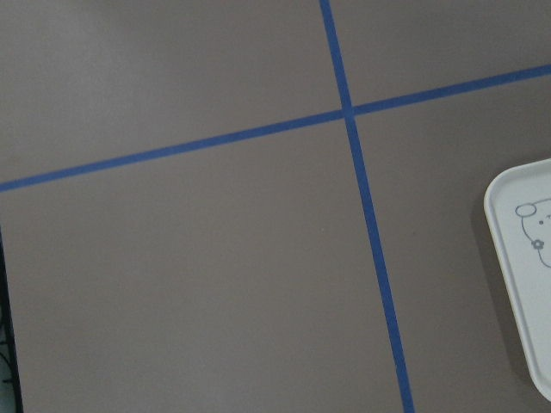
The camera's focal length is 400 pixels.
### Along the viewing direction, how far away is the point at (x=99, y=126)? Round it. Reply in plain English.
The point at (x=99, y=126) appears at a camera distance of 43 cm.

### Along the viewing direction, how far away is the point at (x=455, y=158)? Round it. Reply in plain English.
The point at (x=455, y=158) appears at a camera distance of 38 cm.

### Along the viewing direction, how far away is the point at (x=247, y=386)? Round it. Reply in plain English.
The point at (x=247, y=386) appears at a camera distance of 40 cm.

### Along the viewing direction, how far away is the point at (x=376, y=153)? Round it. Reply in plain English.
The point at (x=376, y=153) appears at a camera distance of 39 cm.

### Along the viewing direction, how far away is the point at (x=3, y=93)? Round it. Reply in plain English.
The point at (x=3, y=93) appears at a camera distance of 45 cm.

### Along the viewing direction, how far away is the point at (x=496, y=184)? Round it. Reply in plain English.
The point at (x=496, y=184) appears at a camera distance of 37 cm.

